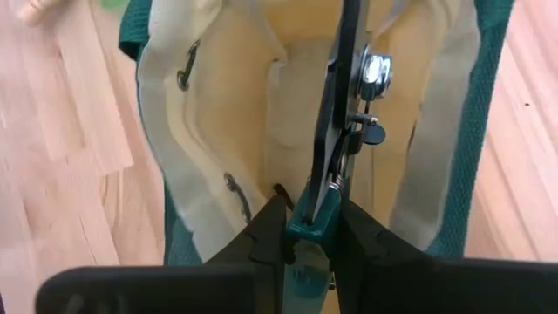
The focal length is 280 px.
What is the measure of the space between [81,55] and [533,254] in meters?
0.440

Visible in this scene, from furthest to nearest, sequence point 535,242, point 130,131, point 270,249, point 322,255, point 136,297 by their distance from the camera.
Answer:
point 130,131, point 535,242, point 322,255, point 270,249, point 136,297

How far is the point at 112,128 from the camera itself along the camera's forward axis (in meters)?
0.280

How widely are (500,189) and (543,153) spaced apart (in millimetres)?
40

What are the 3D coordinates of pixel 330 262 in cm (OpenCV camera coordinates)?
(1.7, 3.2, 8.8)

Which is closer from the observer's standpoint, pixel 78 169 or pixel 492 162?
pixel 492 162

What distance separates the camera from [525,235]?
0.702 ft

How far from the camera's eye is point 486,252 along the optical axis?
0.717 feet

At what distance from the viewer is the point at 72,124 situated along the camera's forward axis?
28.8cm

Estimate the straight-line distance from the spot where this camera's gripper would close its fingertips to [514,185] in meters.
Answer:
0.203

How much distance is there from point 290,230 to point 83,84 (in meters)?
0.304

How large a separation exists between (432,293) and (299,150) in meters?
0.200

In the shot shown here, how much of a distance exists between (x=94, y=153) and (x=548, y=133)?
1.300 ft

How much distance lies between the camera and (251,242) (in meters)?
0.067

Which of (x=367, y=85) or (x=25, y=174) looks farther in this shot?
(x=25, y=174)

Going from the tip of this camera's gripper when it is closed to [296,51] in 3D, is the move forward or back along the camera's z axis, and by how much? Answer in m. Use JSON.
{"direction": "forward", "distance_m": 0.129}

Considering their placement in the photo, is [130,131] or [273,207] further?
[130,131]

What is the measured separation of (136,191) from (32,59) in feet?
0.611

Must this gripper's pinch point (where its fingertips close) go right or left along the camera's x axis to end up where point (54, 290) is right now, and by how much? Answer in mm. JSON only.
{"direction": "left", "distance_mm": 38}

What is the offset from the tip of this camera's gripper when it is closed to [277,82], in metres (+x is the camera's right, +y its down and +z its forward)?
(-0.010, -0.083, 0.130)

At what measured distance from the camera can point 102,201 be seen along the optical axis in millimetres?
281

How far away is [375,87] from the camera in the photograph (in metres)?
0.088

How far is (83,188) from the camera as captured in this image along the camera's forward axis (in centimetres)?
28.5

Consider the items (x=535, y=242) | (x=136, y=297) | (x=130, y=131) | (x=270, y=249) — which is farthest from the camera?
(x=130, y=131)

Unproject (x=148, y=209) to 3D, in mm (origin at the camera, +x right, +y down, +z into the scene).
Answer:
(-124, 49, 271)

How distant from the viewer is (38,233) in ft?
0.965

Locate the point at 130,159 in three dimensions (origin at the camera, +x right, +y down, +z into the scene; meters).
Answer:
(-0.144, 0.000, 0.275)
